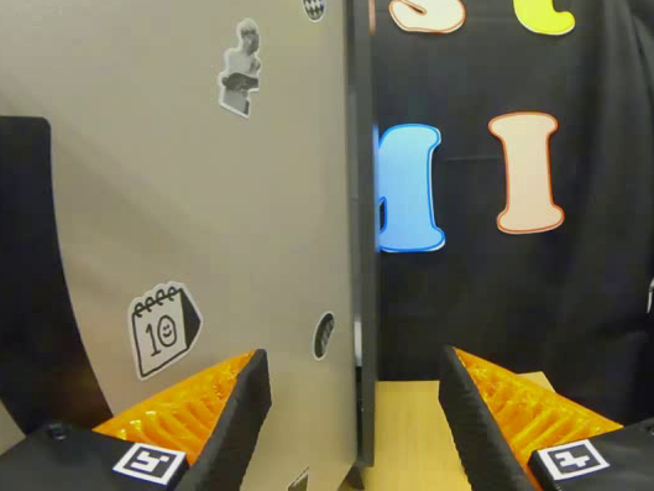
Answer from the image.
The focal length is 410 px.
The z-distance from the camera to the point at (437, 126) is 77.3 cm.
In this image, the depth of the point at (570, 207) is roughly 76.6 cm.
In camera coordinates, the point at (435, 426) has a depth of 67.0 cm.
A straight line from the point at (570, 207) to the point at (367, 322) would be 65.8 cm long.
The image puts the point at (88, 246) at a depth of 12.2 cm.
